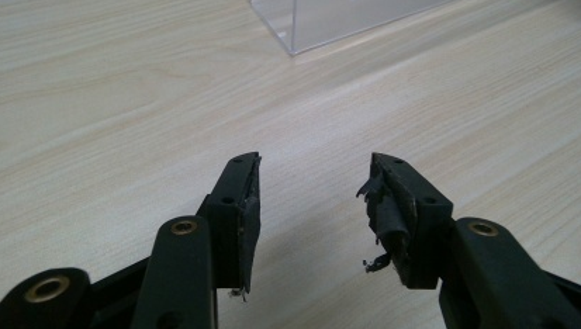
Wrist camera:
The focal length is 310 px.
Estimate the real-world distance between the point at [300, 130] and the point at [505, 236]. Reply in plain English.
approx 4.3 inches

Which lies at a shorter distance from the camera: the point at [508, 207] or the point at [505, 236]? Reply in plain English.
The point at [505, 236] is in front.

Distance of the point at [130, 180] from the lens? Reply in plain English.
The depth is 5.6 inches.

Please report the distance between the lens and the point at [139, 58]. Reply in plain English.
7.2 inches from the camera.

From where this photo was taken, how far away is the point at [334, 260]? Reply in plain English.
5.0 inches.

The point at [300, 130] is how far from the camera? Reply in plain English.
Roughly 6.3 inches.

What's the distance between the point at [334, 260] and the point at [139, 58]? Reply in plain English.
6.3 inches or so.

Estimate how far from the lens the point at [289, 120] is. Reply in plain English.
Roughly 6.4 inches.

